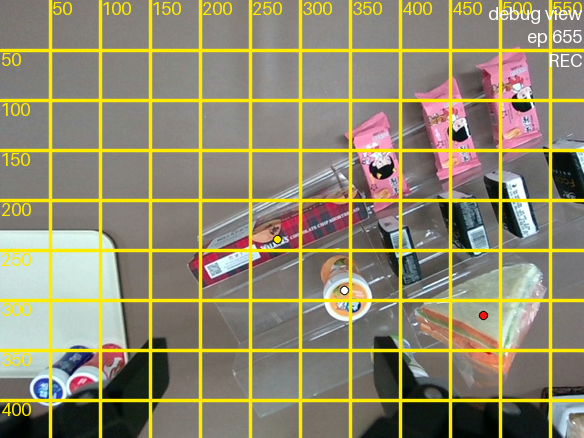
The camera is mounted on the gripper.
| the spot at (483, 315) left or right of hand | right |
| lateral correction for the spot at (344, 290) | right 63 mm |
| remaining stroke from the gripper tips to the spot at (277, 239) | 294 mm |
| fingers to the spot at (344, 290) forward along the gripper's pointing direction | 238 mm |
